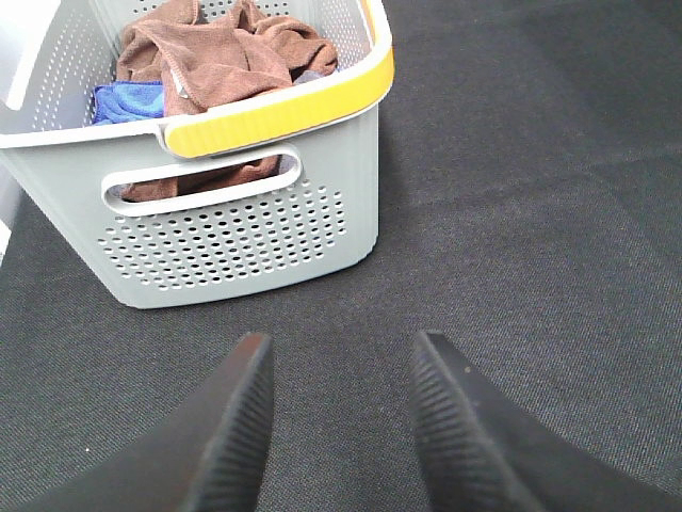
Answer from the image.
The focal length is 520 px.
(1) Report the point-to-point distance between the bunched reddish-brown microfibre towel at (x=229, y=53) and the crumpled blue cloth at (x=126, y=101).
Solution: about 10.7 cm
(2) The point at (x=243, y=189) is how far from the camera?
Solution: about 33.2 cm
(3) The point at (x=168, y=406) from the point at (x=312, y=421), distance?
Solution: about 10.6 cm
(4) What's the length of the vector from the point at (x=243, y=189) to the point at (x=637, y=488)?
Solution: about 29.1 cm
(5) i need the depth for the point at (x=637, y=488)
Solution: about 6.4 cm
